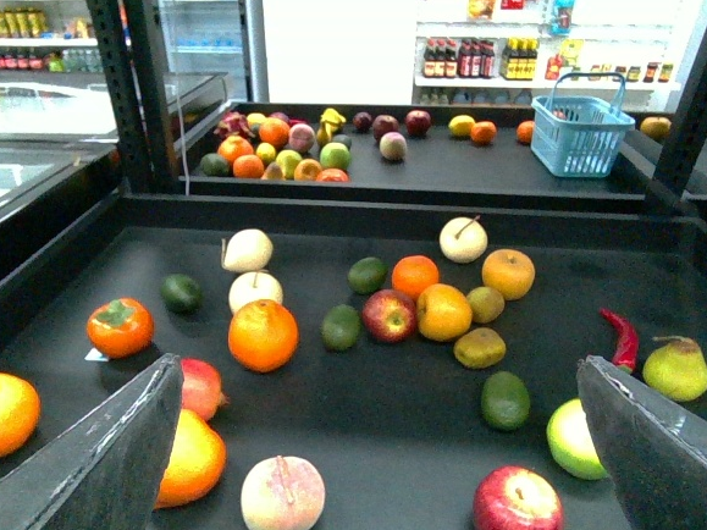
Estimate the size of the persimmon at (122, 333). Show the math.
Physical size ≈ 8.5 cm
Edges: (109, 301), (131, 354)
Size in the image = sqrt((131 - 109)^2 + (354 - 301)^2) = 57 px
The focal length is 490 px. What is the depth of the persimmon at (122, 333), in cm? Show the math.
Depth = focal length * physical size / size in the image = 490 * 8.5 / 57 = 73.1 cm
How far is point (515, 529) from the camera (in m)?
0.46
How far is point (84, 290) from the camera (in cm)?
90.7
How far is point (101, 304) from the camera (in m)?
0.86
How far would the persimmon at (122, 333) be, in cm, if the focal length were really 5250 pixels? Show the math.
Depth = focal length * physical size / size in the image = 5250 * 8.5 / 57 = 782.9 cm
